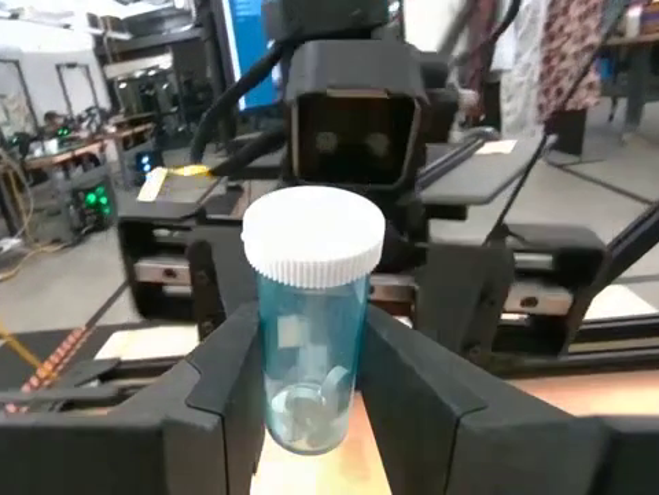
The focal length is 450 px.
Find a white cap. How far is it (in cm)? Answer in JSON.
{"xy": [313, 227], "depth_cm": 7.7}
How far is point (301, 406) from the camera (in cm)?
10.0
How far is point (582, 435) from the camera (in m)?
0.039
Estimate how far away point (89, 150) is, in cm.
461.1
